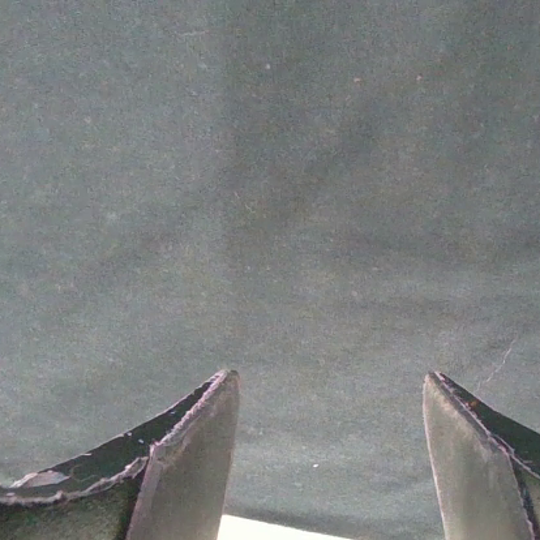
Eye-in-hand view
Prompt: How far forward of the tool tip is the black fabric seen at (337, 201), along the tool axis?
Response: I'd say 6.3 centimeters.

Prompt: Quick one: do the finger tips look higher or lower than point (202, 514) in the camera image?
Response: In the camera image, the finger tips appear higher than point (202, 514).

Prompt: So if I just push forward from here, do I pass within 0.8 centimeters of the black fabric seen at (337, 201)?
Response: no

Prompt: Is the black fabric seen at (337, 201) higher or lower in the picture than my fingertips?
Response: In the picture, the black fabric seen at (337, 201) appears higher than the fingertips.

